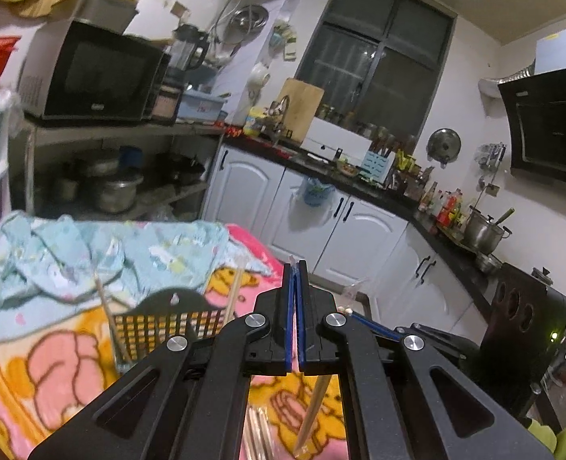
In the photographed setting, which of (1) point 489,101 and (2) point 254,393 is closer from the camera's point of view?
(2) point 254,393

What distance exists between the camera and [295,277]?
10.9 cm

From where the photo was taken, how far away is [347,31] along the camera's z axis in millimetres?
1599

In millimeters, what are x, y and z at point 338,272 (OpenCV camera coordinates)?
(361, 279, 1593)

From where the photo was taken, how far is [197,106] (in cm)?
108.1

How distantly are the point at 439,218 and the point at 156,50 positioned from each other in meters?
1.82

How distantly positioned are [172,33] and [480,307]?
1491mm

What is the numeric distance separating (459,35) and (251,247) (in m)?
2.48

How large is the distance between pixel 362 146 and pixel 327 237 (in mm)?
819

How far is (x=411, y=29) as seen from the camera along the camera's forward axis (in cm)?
143.9

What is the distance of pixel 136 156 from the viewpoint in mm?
954

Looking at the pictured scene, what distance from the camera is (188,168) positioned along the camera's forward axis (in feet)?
4.31

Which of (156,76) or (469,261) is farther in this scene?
(469,261)

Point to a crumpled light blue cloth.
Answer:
(70, 254)

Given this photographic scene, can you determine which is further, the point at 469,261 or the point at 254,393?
the point at 469,261

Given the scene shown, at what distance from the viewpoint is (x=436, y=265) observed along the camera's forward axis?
93.7 centimetres

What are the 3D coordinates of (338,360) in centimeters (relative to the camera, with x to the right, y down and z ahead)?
(1.6, 4.0, 6.6)

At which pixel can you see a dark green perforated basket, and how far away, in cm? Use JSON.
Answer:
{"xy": [170, 313], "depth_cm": 28.0}

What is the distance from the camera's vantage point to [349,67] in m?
1.74
